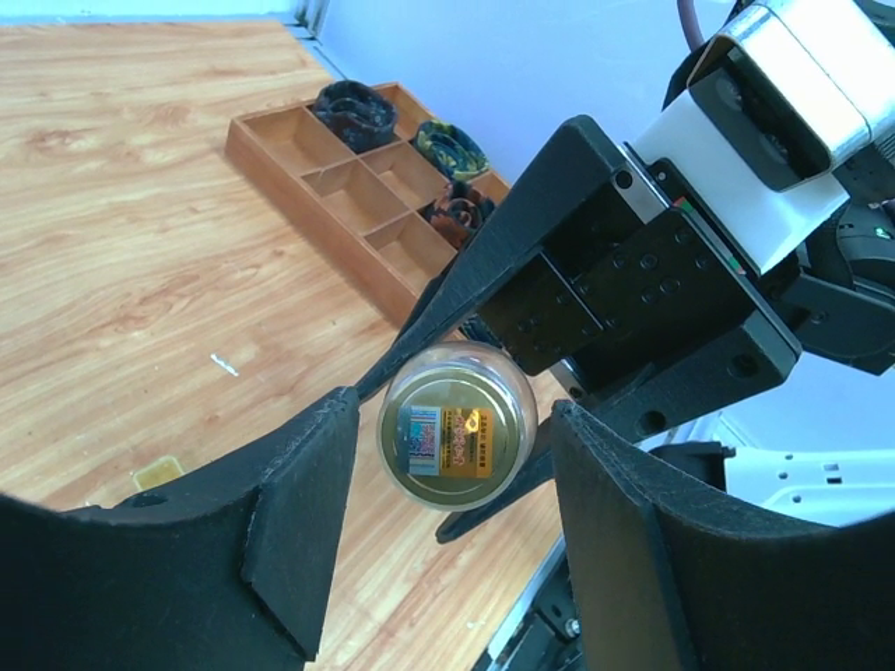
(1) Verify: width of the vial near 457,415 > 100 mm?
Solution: no
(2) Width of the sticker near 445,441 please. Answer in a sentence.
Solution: I'd say 24 mm.
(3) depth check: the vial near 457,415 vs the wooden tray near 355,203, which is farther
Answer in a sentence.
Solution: The more distant is the wooden tray.
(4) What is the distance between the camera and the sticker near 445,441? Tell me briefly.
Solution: Roughly 143 mm from the viewpoint.
